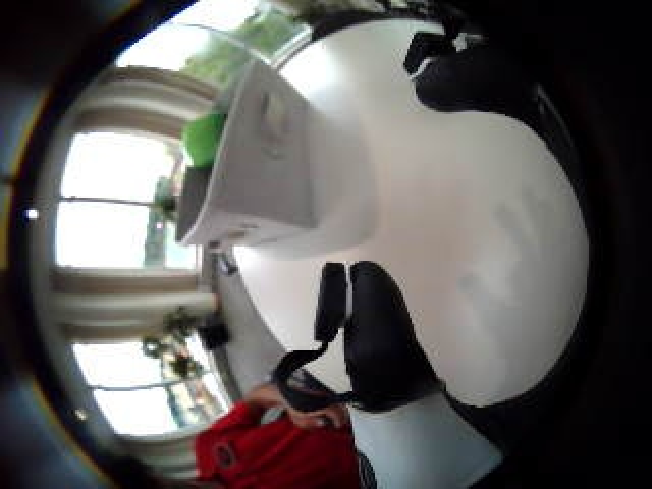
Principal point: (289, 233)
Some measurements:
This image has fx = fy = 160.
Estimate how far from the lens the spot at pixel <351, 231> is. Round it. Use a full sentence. The camera is separated from the spot at pixel <351, 231> by 8 inches.
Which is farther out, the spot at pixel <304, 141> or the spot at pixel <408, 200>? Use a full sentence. Comparing how far the spot at pixel <304, 141> and the spot at pixel <408, 200> are from the camera, the farther is the spot at pixel <304, 141>.
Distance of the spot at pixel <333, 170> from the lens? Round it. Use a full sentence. The depth of the spot at pixel <333, 170> is 9 inches.
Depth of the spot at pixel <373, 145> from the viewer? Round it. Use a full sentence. The depth of the spot at pixel <373, 145> is 7 inches.
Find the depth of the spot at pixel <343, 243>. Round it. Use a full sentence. From the viewpoint of this photo, the spot at pixel <343, 243> is 8 inches away.
